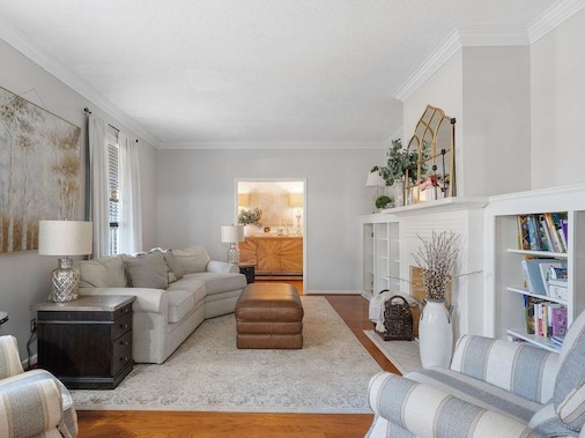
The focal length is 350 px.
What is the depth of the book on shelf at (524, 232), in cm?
263.9
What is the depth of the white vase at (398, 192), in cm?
414.1
